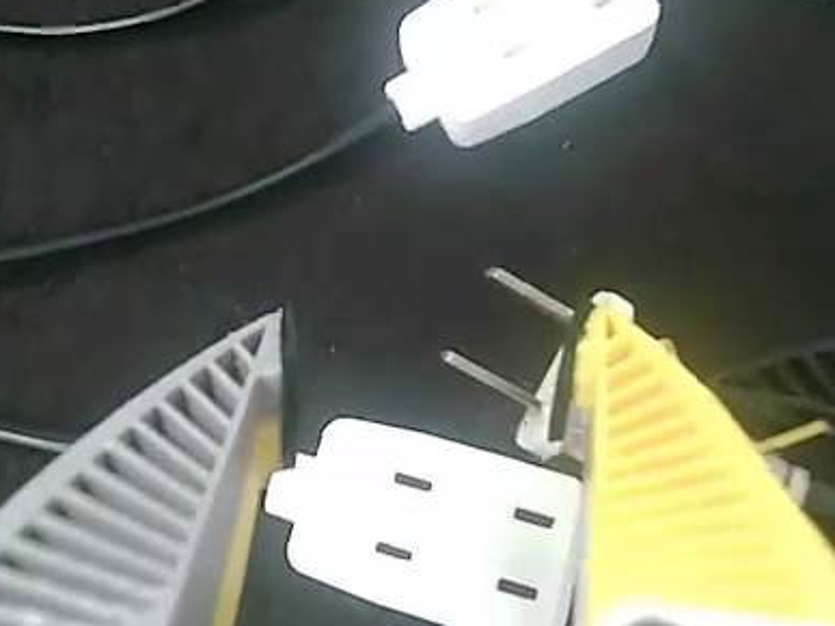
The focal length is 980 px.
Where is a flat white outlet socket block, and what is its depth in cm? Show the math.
Location: (421, 525)
Edges: (400, 612), (453, 441)
Size in pixels = √((453 − 400)² + (612 − 441)²) = 179 px
Physical size ≈ 2.9 cm
Depth = focal length × physical size ÷ size in pixels = 980 × 2.9 ÷ 179 = 15.9 cm
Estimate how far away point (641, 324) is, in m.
0.199
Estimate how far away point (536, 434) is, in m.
0.182
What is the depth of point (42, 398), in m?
0.193
